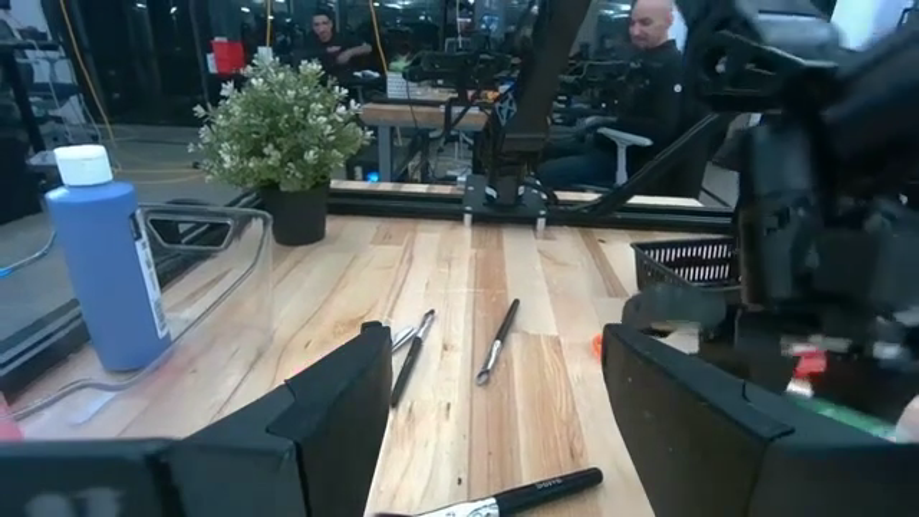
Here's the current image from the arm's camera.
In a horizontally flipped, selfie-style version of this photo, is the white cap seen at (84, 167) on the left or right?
Right
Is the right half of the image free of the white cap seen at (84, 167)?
Yes
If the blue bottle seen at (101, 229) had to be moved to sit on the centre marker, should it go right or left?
Right
